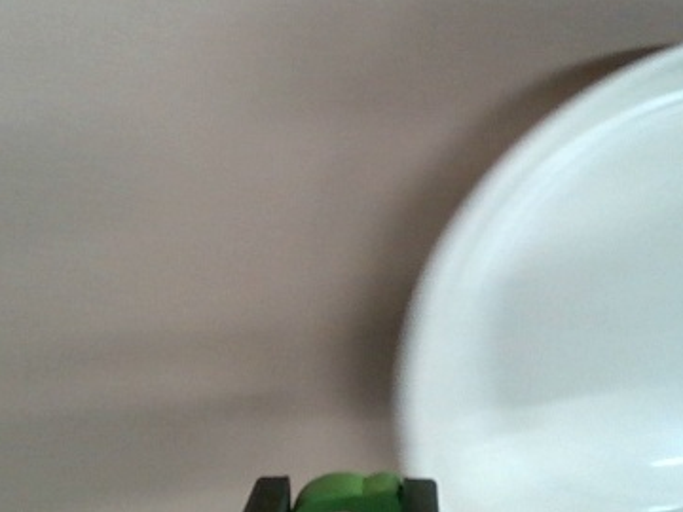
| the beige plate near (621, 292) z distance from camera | 8 inches |
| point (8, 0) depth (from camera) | 7 inches |
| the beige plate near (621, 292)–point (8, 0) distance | 7 inches |
